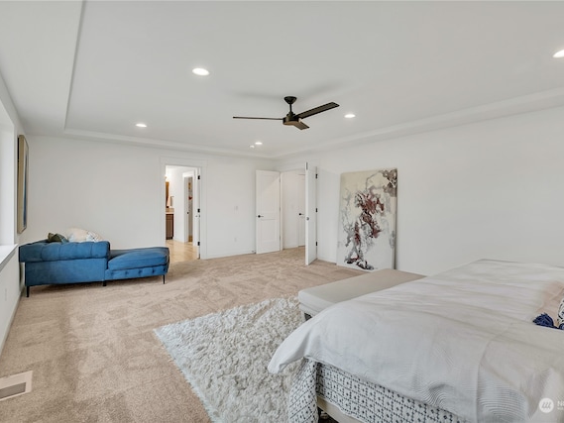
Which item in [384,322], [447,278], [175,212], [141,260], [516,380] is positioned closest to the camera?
[516,380]

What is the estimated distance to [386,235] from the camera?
4970mm

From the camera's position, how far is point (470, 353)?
1.02m

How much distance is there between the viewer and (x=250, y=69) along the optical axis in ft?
8.61

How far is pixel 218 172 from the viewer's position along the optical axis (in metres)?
6.83

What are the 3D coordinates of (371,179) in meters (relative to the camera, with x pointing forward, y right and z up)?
(5.26, 1.63, 0.58)

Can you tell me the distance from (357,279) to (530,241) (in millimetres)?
2388

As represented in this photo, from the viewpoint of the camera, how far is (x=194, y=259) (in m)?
6.60

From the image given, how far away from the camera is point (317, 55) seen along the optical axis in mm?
2350

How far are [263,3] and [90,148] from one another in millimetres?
4881

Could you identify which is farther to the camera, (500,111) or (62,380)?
(500,111)

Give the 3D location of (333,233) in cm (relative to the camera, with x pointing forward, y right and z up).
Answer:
(612, 110, -46)

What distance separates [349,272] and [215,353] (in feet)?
10.8

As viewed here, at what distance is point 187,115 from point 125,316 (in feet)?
8.52

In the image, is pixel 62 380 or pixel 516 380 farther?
pixel 62 380

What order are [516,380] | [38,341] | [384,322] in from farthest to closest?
[38,341] > [384,322] > [516,380]

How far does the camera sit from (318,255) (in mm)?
6468

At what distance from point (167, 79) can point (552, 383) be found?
3.30 meters

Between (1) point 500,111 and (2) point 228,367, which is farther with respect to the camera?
(1) point 500,111

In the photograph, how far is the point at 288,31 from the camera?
203cm

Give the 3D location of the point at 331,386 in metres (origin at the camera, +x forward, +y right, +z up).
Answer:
(1.46, 0.25, -0.88)

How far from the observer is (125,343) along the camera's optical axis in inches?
105

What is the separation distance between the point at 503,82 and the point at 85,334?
4.69 meters
